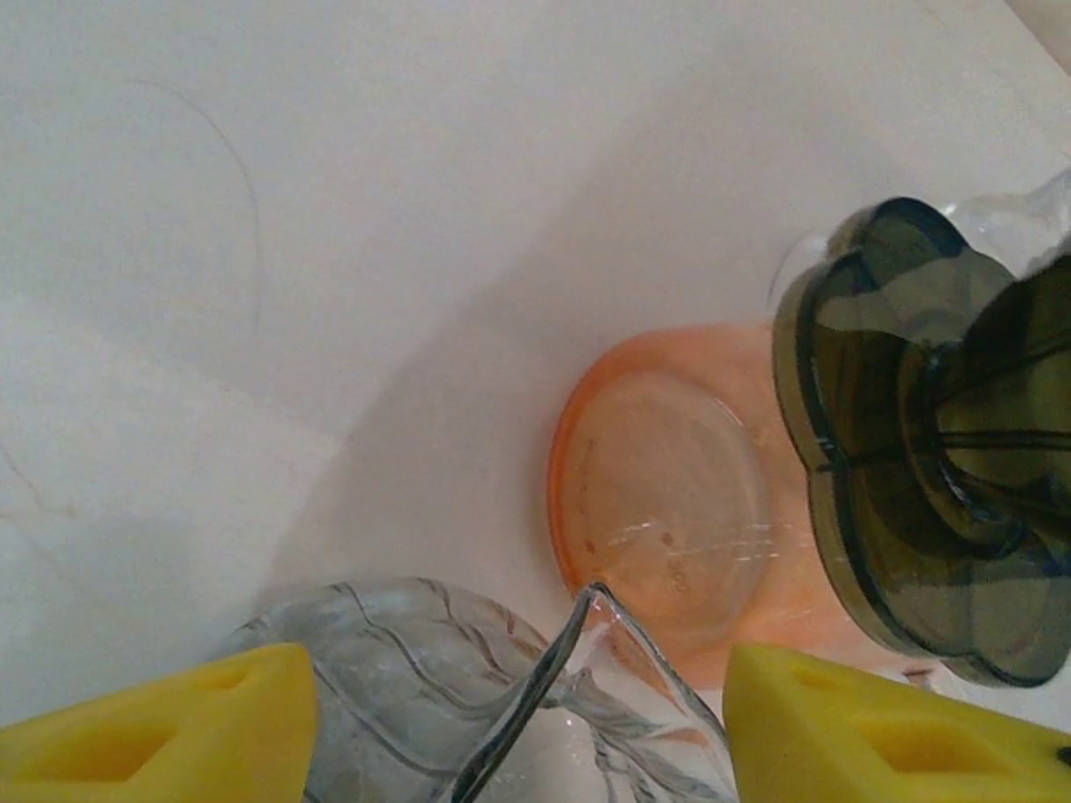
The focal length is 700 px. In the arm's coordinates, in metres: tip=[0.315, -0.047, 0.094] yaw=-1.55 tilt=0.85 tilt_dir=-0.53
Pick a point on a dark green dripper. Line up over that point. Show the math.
Dark green dripper: at (923, 361)
Going straight down, the gripper lands at: (344, 645)
Offset right in the image ≈ 0.079 m
Offset up in the image ≈ 0.052 m
Image right, in the arm's axes = (cos(yaw), sin(yaw)) = (cos(-1.55), sin(-1.55)) = (0.021, -1.000)
Image up, in the arm's axes = (-sin(yaw), cos(yaw)) = (1.000, 0.021)
Move = offset right × image right + offset up × image up = 0.079 × (0.021, -1.000) + 0.052 × (1.000, 0.021) = (0.054, -0.078) m
New position = tip + move = (0.315, -0.047) + (0.054, -0.078) = (0.369, -0.125) m
Distance to move = √(0.054² + (-0.078)²) = 0.095 m
Lined up before moving (within 0.02 m)? 0.095 ≥ 0.02, so no
